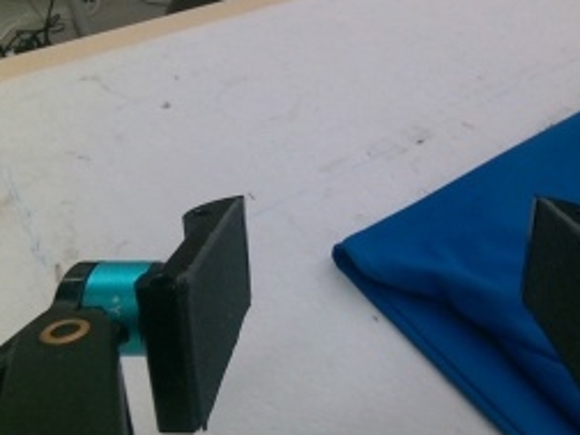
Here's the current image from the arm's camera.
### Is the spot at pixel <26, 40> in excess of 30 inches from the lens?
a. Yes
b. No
a

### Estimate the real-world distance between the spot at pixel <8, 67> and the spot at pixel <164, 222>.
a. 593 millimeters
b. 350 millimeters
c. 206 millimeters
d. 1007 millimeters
c

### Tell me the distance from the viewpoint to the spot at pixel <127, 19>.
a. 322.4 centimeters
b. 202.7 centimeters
b

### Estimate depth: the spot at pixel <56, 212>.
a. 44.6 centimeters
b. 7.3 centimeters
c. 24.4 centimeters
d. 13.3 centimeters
c

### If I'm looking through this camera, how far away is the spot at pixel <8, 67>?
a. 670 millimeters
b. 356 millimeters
b

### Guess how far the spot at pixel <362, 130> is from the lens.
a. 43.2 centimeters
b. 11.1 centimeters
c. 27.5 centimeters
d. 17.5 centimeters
c

